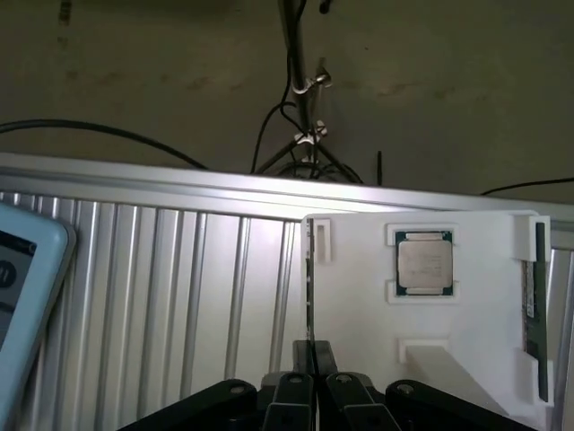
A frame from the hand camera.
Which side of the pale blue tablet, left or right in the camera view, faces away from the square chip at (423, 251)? Left.
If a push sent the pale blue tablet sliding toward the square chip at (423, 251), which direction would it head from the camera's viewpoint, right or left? Right.
